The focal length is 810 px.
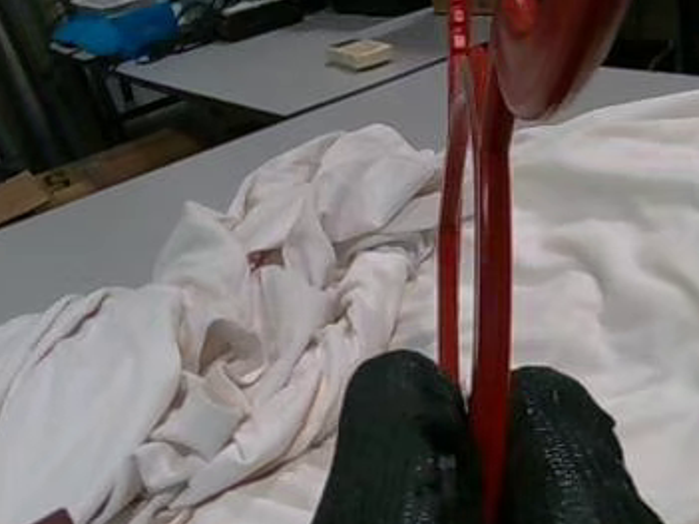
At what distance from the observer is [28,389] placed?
13.24 inches

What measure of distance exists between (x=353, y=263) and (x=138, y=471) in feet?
0.506

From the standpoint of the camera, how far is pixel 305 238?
0.412 meters

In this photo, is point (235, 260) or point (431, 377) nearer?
point (431, 377)

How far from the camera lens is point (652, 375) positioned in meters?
0.291

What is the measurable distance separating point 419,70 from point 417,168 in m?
0.442

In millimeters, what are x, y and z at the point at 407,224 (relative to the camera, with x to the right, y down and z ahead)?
(30, -18, 415)

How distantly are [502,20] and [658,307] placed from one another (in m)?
0.268

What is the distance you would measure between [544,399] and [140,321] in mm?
298

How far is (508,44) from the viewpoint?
0.215 ft

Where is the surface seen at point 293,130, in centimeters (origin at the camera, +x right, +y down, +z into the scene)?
(-5.2, -12.2, 77.6)

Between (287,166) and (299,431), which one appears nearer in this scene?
(299,431)

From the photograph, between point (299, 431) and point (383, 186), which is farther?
point (383, 186)

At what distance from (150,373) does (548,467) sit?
0.272 metres

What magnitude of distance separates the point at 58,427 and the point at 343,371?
0.357 feet

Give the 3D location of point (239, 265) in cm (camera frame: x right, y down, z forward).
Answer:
(-5.4, 0.3, 40.2)

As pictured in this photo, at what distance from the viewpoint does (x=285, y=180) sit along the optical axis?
0.525m

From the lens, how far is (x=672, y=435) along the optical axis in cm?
26.0

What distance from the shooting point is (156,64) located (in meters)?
1.325

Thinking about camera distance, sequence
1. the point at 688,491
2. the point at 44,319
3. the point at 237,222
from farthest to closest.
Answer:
the point at 237,222, the point at 44,319, the point at 688,491

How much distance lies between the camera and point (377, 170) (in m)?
0.450

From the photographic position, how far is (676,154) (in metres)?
0.375

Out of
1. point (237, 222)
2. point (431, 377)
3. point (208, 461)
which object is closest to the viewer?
point (431, 377)
